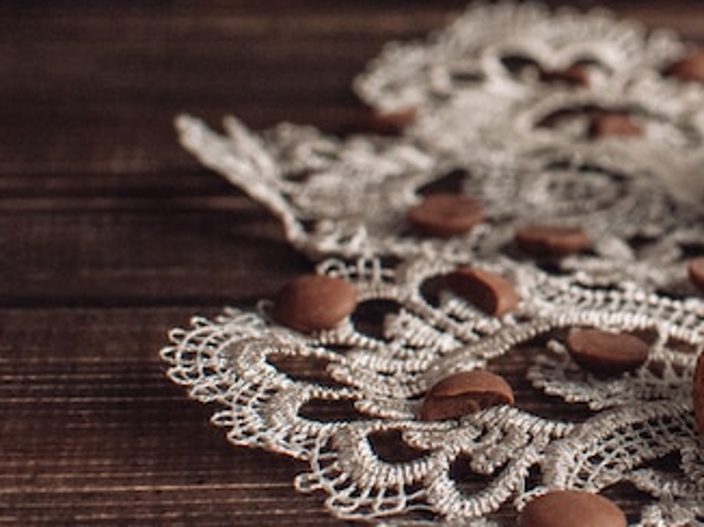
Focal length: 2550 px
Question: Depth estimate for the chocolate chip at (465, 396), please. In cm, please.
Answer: Roughly 35.5cm

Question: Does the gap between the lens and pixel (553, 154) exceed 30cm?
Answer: Yes

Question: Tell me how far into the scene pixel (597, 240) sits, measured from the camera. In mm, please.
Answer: Roughly 415mm

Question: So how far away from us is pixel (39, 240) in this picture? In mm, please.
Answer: Roughly 404mm

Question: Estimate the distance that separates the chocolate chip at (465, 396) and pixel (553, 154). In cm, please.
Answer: Roughly 10.1cm

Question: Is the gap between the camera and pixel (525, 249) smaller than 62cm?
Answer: Yes

